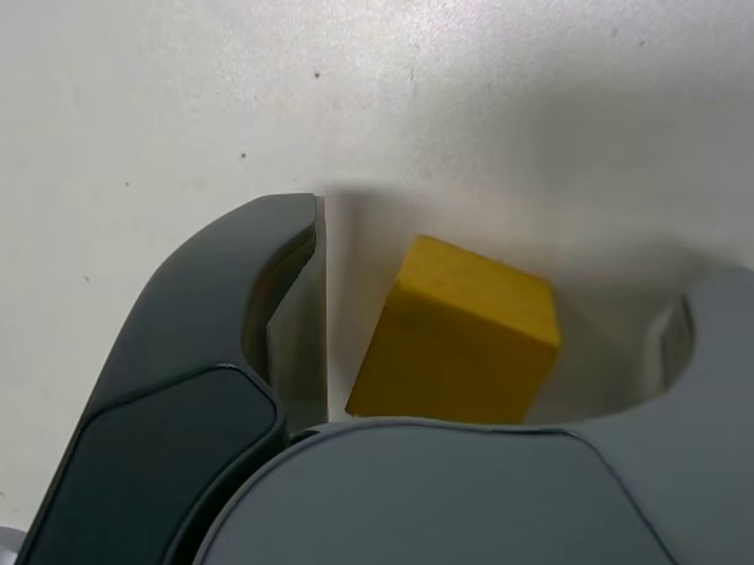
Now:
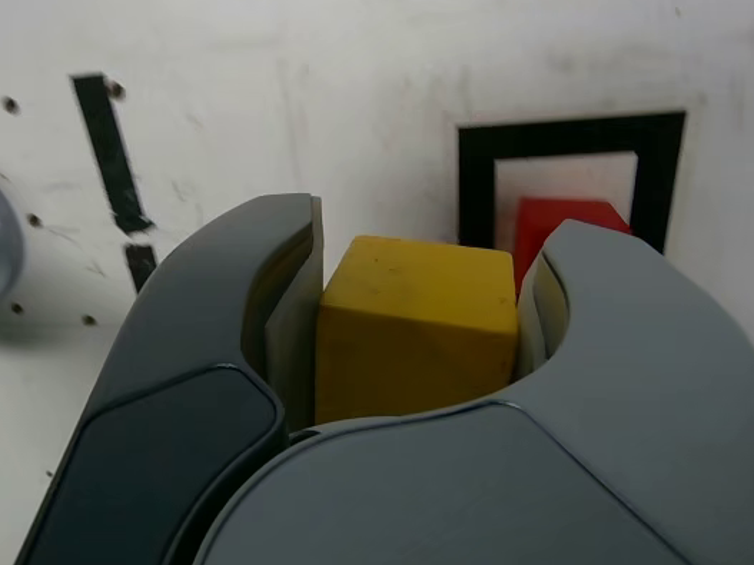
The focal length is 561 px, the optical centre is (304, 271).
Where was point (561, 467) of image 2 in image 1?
on the gripper
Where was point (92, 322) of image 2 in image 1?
out of view
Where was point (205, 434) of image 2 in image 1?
on the gripper
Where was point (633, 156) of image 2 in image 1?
out of view
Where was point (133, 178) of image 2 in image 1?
out of view
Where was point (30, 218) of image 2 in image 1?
out of view
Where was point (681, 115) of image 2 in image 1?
out of view
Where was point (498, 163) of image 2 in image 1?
out of view
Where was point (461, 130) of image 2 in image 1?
out of view
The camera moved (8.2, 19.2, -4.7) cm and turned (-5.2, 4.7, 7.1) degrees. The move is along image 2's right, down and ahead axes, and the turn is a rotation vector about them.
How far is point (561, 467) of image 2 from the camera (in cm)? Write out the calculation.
Match in image 1: it moves with the camera, so can't triangulate
Estimated depth ≈ 6.0 cm
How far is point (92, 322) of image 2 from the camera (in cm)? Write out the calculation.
Match in image 1: out of view, so can't triangulate
Estimated depth ≈ 36.1 cm
